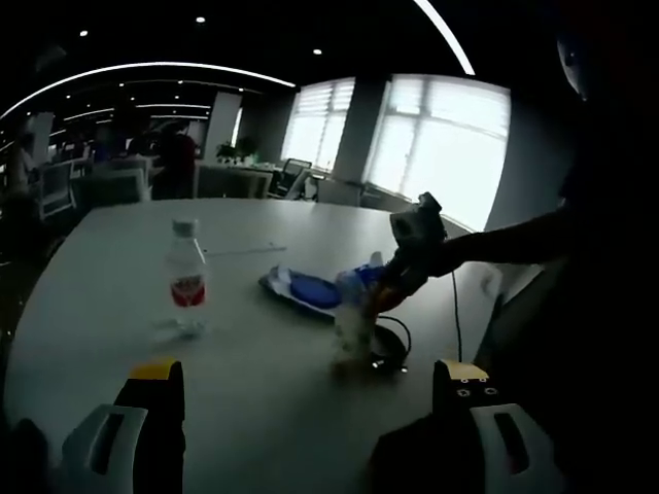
From the lens, the cup at (353,334) is about 0.3 meters away.
In camera coordinates, the spot at (377,139) has a depth of 2.7 meters.
The vector from the cup at (353,334) to the spot at (377,139) has a length of 3.2 meters.
As for the spot at (240,171) and the spot at (414,154), the farther away is the spot at (414,154).
The z-distance from the camera to the spot at (434,130) is 2.0 meters.
The z-distance from the camera to the spot at (390,191) is 2.7 meters.
Between the spot at (272,384) and the spot at (277,210), the greater distance from the camera belongs to the spot at (277,210).
